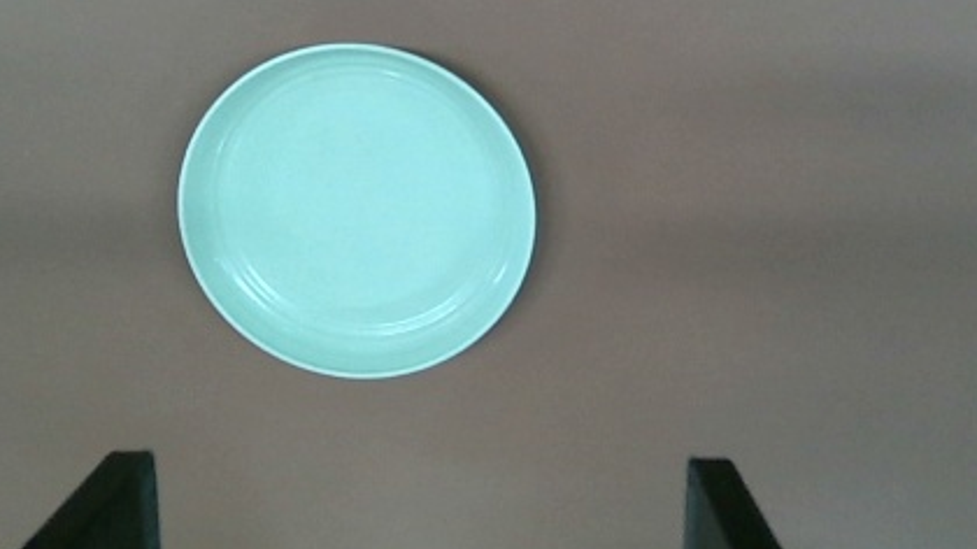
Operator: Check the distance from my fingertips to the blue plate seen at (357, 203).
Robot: 362 millimetres away.
